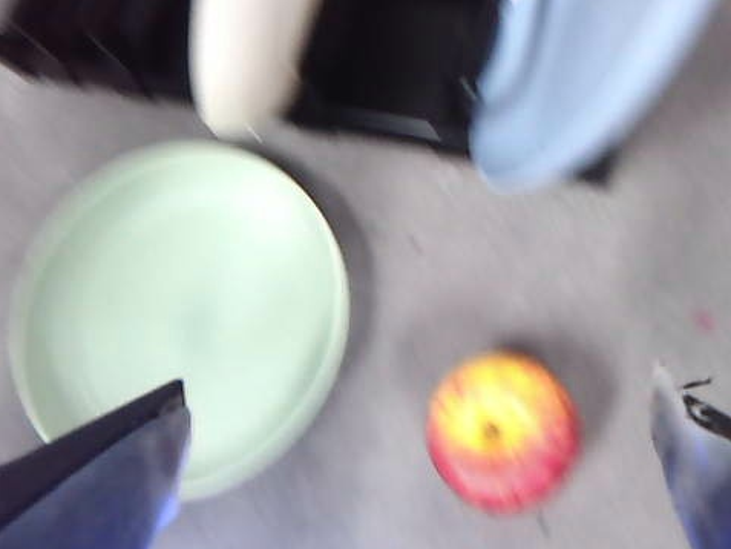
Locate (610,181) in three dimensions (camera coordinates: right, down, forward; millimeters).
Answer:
(134, -51, 369)

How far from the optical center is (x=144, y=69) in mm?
444

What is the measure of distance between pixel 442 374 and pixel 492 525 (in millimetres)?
81

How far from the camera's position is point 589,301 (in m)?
0.360

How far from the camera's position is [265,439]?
38.4 cm

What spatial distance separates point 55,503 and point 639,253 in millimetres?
326

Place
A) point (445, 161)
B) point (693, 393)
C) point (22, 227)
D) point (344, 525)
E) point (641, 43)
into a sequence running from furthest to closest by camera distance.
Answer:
1. point (22, 227)
2. point (445, 161)
3. point (344, 525)
4. point (693, 393)
5. point (641, 43)

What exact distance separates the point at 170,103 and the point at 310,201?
13.5 centimetres

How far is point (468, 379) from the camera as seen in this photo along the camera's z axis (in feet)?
1.025

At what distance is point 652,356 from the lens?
0.345 metres

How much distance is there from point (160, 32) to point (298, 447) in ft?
0.903

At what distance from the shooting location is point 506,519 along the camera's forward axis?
1.151 ft

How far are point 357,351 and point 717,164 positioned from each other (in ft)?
0.722

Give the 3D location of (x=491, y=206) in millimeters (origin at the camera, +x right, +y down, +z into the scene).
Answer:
(71, -39, 385)

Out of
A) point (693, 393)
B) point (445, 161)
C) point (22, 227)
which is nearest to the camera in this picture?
point (693, 393)

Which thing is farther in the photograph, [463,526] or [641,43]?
[463,526]

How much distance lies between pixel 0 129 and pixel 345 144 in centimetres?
24.3

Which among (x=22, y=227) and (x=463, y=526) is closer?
(x=463, y=526)

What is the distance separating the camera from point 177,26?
463 millimetres

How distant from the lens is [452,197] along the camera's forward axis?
0.393 meters

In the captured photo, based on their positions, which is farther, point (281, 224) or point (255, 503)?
point (281, 224)

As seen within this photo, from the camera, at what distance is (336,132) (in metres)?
0.417

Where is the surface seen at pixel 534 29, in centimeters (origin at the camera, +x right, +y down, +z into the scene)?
(9.4, -13.7, 38.0)
